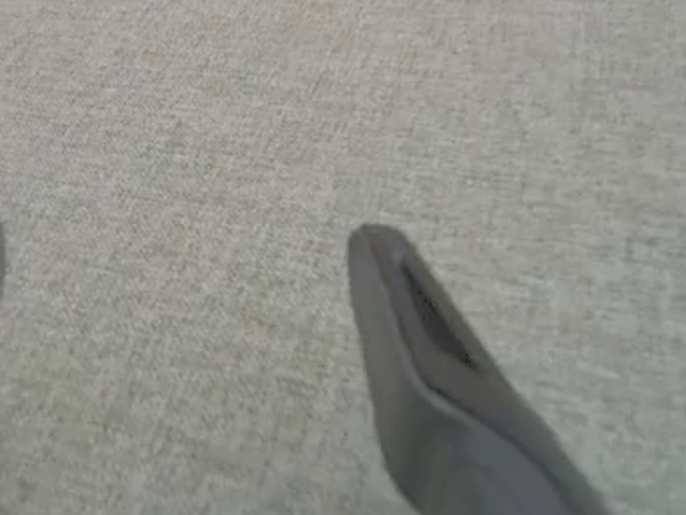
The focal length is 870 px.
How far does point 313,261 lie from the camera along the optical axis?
14.3cm

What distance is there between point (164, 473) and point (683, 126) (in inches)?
4.25

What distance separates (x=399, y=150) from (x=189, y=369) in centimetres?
5.9

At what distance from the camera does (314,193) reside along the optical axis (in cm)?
15.5

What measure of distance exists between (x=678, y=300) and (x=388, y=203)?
0.145 ft

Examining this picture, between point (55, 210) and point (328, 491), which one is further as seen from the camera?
point (55, 210)

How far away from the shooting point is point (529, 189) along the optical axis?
155mm

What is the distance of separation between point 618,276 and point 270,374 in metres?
0.053

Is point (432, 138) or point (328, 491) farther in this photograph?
point (432, 138)

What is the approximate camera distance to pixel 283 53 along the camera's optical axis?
0.187m

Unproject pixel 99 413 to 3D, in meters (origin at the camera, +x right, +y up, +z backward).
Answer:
(-0.035, -0.023, -0.124)

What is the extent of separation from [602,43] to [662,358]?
0.260 feet

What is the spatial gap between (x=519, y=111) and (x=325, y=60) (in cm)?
4.1

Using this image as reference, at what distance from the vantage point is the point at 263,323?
13.5 cm

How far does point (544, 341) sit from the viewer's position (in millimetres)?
133

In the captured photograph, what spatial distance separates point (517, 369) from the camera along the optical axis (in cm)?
12.9

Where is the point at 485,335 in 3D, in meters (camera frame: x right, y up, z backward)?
(0.019, -0.011, -0.133)

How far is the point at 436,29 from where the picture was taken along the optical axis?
19.2 cm

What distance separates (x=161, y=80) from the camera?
0.182 meters

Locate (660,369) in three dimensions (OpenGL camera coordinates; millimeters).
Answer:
(41, -14, -130)

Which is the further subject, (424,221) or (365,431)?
(424,221)
